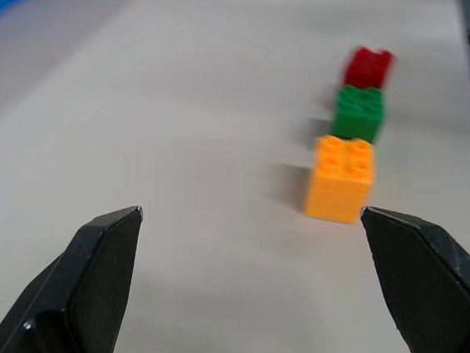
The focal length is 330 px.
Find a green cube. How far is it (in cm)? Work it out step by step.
Position in the image: (358, 117)
Edge pixels: (336, 108), (382, 118)
Span in the image = √((382 - 336)² + (118 - 108)²) = 47 px
Actual span ≈ 2.8 cm
Distance = focal length · actual span / span in the image = 330 · 2.8 / 47 = 19.7 cm
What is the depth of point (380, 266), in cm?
9.2
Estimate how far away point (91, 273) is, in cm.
6.6
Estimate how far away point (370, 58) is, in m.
0.23
